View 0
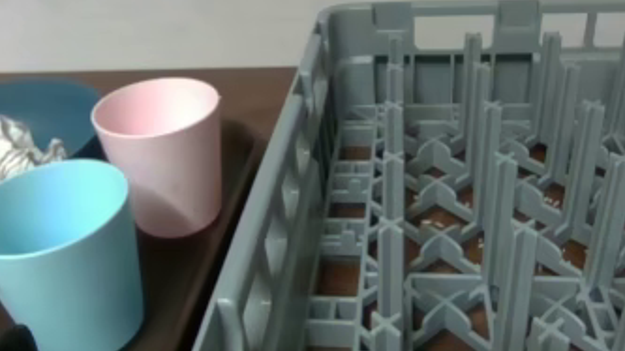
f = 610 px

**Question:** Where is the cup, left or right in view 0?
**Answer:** left

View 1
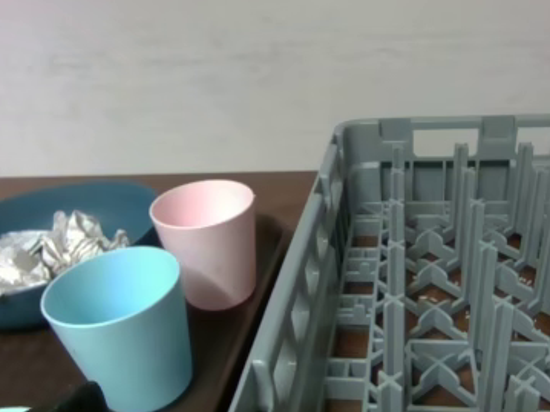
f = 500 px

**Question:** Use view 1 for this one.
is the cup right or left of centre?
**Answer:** left

